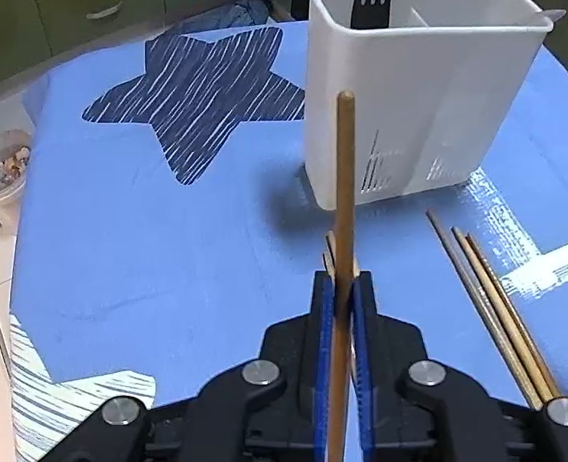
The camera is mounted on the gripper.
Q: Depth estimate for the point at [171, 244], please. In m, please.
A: 0.315 m, roughly.
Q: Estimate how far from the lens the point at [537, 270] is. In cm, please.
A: Close to 30.2 cm.
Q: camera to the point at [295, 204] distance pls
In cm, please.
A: 33.4 cm, roughly.
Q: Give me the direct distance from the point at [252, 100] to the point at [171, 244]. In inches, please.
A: ~6.3 in
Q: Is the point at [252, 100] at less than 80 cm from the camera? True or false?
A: true
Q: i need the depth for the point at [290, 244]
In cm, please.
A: The camera is 31.6 cm from the point at [290, 244].
